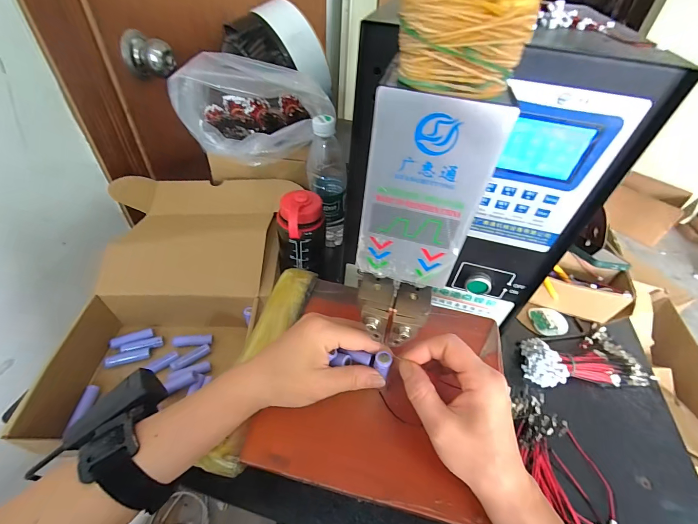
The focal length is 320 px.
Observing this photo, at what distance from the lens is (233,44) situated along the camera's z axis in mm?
705

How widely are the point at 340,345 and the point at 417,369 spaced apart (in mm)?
63

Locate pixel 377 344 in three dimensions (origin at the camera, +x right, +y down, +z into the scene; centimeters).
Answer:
(2.5, 7.1, 27.7)

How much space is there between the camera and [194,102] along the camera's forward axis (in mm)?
493

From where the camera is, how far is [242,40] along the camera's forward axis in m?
0.695

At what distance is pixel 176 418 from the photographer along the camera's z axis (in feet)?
0.782

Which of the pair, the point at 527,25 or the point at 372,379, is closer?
the point at 527,25

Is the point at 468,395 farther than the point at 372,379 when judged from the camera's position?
No

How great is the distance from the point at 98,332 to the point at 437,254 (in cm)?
44.0

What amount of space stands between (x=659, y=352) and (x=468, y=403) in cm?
114.2

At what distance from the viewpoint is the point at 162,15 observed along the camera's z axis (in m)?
0.627

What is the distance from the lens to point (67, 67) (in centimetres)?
45.4

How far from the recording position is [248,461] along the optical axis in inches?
9.96

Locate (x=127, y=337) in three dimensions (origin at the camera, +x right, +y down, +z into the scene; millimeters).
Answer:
(-302, 103, 439)

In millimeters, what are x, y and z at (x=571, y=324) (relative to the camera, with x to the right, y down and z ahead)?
(367, 103, 531)

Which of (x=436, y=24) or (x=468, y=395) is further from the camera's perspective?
(x=468, y=395)

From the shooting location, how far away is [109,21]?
0.517 meters

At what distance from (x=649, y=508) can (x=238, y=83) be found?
2.469 ft

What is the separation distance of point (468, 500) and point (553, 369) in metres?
0.254

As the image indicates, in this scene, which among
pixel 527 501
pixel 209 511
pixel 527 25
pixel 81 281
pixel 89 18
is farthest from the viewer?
pixel 209 511

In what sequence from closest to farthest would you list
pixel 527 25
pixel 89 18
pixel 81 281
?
pixel 527 25, pixel 89 18, pixel 81 281

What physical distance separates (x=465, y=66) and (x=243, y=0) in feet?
2.962

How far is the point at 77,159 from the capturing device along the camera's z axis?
0.552 metres
